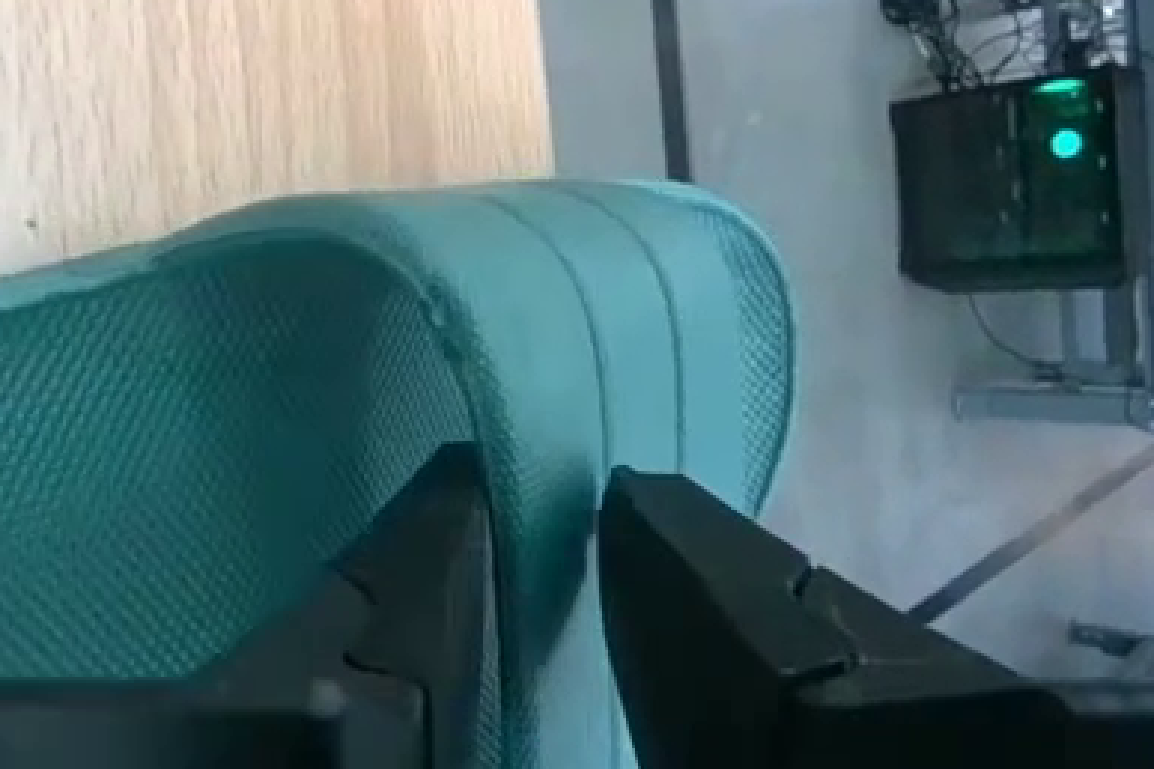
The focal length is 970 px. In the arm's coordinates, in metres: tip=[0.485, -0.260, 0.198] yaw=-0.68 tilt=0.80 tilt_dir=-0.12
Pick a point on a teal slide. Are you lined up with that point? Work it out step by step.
Teal slide: pixel (87, 514)
Spot straight below the gripper: (391, 454)
Error right in the image ≈ -0.037 m
Error up in the image ≈ -0.005 m
Image right, in the arm's axes = (cos(yaw), sin(yaw)) = (cos(-0.68), sin(-0.68)) = (0.778, -0.629)
Image up, in the arm's axes = (-sin(yaw), cos(yaw)) = (0.629, 0.778)
Move = error right × image right + error up × image up = -0.037 × (0.778, -0.629) + (-0.005) × (0.629, 0.778) = (-0.032, 0.019) m
Target = tip + move = (0.485, -0.260) + (-0.032, 0.019) = (0.453, -0.241) m
Length of the move = √((-0.032)² + 0.019²) = 0.037 m
Lined up (within 0.02 m)? 0.037 ≥ 0.02, so no
